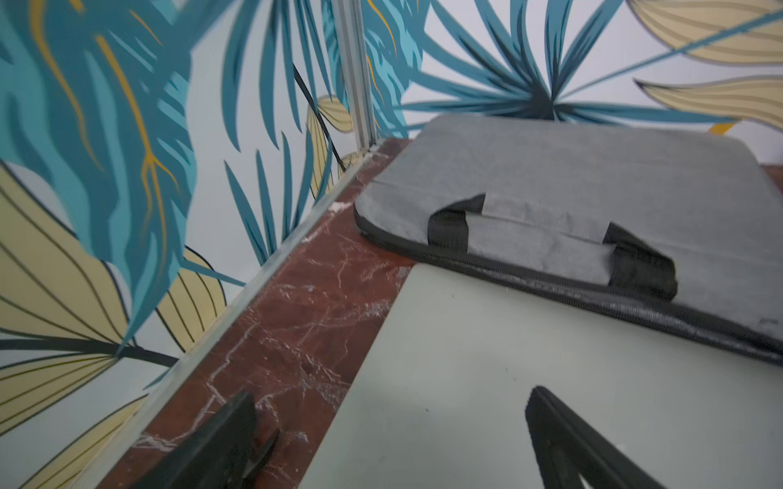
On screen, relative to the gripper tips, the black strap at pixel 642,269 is higher.
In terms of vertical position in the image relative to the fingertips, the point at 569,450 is further down.
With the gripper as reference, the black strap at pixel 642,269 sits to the right.
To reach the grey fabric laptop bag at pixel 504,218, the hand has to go right.
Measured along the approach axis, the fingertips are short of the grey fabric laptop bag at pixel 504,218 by 7.3 inches.
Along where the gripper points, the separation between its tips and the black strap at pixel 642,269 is 4.3 inches.
